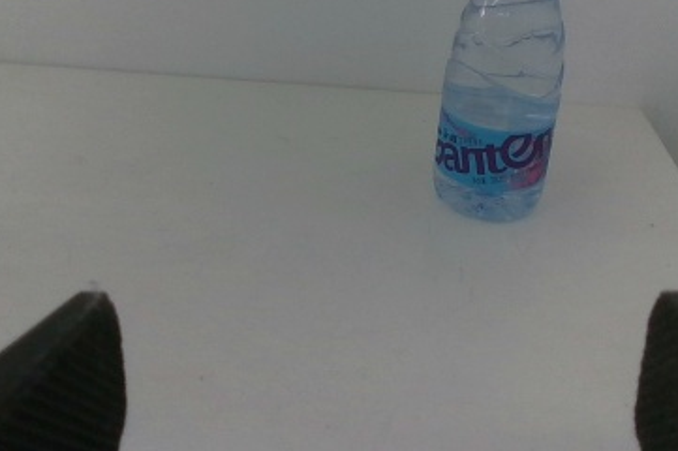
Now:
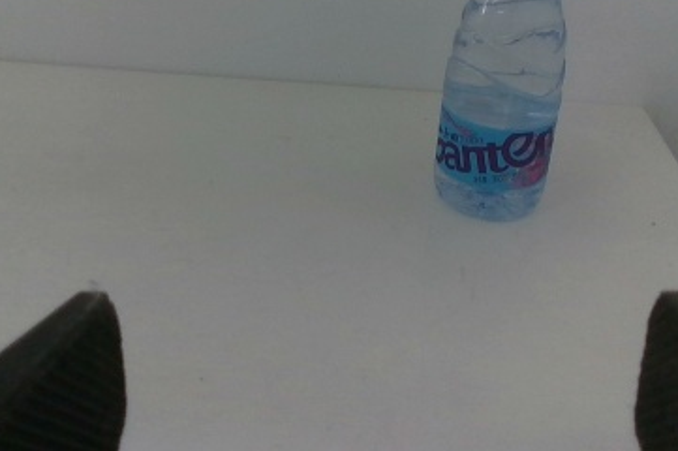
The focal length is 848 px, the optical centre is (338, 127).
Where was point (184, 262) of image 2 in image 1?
[185, 263]
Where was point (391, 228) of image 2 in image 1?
[391, 229]
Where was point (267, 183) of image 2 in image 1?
[267, 184]
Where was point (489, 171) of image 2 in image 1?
[487, 173]
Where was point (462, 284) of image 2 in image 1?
[462, 285]
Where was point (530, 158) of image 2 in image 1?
[529, 160]
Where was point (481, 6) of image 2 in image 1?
[480, 9]
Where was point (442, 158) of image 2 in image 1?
[441, 160]
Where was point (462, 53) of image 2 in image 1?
[462, 55]
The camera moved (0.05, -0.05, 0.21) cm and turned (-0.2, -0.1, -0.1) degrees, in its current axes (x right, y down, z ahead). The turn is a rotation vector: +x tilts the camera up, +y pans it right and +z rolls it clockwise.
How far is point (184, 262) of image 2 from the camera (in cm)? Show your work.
Same point in image 1: (185, 263)
Lens distortion: small
With the camera's turn undone = (185, 263) rotated by (0.2, 0.1, 0.1) degrees = (186, 260)
Disparity in x = 186 - 184 = 2 px, too small to triangulate
Depth: about 43.6 cm
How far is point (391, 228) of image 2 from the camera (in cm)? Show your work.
Same point in image 1: (391, 229)
Lens distortion: small
With the camera's turn undone = (391, 229) rotated by (0.2, 0.1, 0.1) degrees = (392, 226)
Disparity in y = 226 - 228 = -2 px, too small to triangulate
Depth: about 48.2 cm
